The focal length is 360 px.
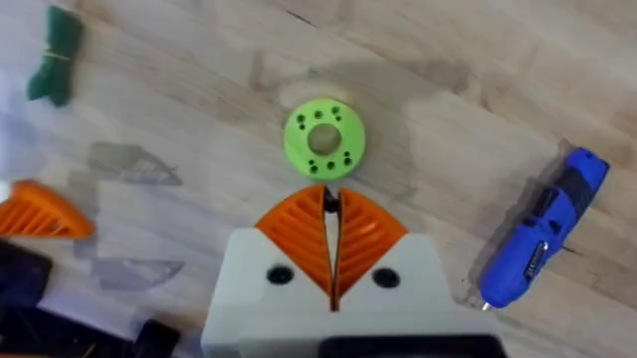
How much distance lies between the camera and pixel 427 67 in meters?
0.400

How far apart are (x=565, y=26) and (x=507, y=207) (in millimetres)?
212

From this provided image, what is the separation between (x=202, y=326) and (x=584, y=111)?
53.8 centimetres

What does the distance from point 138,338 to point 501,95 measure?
1.724 feet

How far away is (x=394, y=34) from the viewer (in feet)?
1.278

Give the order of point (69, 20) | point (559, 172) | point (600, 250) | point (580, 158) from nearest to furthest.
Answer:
point (69, 20) → point (580, 158) → point (559, 172) → point (600, 250)

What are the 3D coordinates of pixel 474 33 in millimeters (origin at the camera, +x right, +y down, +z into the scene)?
(163, -152, 393)

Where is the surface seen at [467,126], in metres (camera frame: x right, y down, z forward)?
(0.166, -0.054, 0.419)

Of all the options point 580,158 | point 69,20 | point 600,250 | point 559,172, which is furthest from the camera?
point 600,250

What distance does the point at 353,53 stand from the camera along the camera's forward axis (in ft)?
1.290

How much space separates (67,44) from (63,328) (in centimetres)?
35.5

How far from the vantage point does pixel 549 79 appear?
0.409 m

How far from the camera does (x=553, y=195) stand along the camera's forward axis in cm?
41.7

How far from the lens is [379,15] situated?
0.384m

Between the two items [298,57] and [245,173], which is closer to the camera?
[298,57]

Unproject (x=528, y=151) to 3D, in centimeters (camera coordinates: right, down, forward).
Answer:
(24.3, -2.6, 43.0)

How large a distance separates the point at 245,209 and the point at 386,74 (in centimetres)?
22.6

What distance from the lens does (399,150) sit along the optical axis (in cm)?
42.4

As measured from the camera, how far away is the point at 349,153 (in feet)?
1.321

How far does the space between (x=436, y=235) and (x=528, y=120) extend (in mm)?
171

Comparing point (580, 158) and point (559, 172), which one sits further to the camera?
point (559, 172)

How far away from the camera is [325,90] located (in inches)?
15.84
